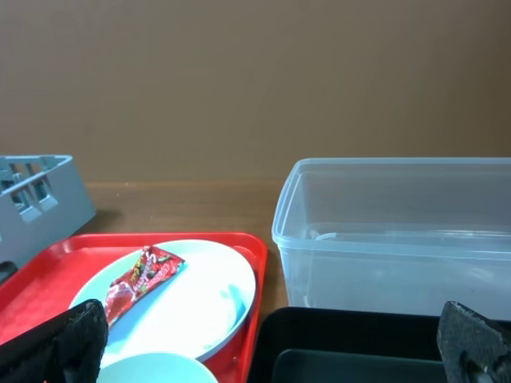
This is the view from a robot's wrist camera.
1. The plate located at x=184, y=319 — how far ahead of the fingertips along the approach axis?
~181 mm
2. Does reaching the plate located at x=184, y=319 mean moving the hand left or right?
left
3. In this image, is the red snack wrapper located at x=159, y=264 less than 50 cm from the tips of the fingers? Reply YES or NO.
YES
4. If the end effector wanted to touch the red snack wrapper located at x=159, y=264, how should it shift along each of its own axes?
134 mm left, then 174 mm down, then 258 mm forward
